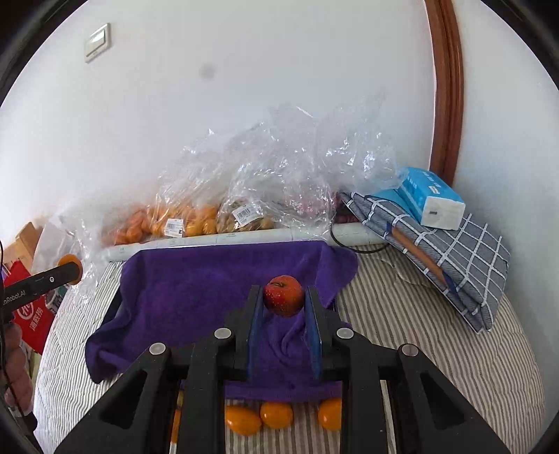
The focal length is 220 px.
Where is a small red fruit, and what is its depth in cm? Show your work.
Location: (284, 295)
Edge pixels: (269, 282), (298, 311)
Size in pixels = √((298 - 269)² + (311 - 282)²) = 41 px
True size ≈ 2.2 cm
Distance from the camera = focal length × true size / size in pixels = 220 × 2.2 / 41 = 11.8 cm
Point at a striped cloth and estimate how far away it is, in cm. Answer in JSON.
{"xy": [391, 303], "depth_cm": 25.1}
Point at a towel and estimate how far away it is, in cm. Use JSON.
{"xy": [179, 293], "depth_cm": 29.2}
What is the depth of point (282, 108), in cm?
25.8
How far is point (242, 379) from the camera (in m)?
0.06
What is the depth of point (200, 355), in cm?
6.3
